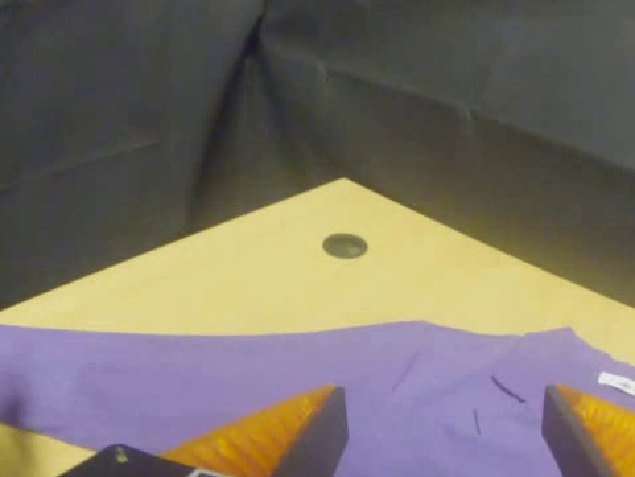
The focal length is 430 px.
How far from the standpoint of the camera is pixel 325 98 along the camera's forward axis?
2.313 ft

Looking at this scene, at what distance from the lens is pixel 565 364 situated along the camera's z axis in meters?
0.333

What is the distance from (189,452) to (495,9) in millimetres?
556

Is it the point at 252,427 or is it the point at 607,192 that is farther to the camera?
the point at 607,192

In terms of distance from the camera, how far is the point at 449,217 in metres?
0.577

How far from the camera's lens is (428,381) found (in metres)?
0.341

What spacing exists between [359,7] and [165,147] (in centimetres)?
51.5

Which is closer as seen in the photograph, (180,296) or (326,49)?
(180,296)

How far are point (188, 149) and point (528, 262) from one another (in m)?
0.735

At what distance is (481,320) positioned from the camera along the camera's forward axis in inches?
16.04

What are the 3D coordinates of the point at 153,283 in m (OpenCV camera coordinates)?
(-0.198, 0.061, 0.475)

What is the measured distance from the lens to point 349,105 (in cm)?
66.4

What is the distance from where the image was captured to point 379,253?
1.711 ft

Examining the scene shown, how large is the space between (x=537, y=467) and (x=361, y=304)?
25.3cm

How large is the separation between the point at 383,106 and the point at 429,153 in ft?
0.387

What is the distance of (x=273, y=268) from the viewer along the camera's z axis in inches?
19.64

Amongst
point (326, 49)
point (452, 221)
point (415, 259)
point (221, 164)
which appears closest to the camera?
point (415, 259)

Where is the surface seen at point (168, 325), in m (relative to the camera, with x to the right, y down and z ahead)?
(-0.161, 0.101, 0.416)

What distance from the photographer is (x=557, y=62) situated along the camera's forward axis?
382mm

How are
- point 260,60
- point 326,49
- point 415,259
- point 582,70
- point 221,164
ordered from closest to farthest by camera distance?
point 582,70 < point 415,259 < point 326,49 < point 260,60 < point 221,164

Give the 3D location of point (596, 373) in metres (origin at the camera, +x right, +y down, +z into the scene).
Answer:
(0.250, 0.155, 0.318)

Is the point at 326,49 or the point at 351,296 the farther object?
the point at 326,49

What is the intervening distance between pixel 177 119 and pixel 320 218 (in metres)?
0.463
